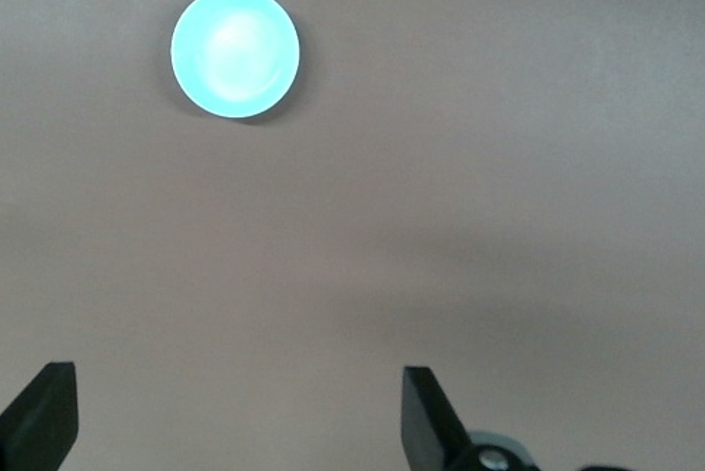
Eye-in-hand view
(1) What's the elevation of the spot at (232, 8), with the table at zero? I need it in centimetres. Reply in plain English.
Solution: Relative to the table, the height of the spot at (232, 8) is 1.5 centimetres.
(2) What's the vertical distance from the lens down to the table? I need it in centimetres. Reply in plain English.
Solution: The camera is 56.4 centimetres above the table.
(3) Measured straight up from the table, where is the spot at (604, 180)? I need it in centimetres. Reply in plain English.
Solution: Relative to the table, the height of the spot at (604, 180) is 0.0 centimetres.
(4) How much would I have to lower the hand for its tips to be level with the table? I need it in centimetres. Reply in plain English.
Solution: The fingertips are 41.0 centimetres off the table.
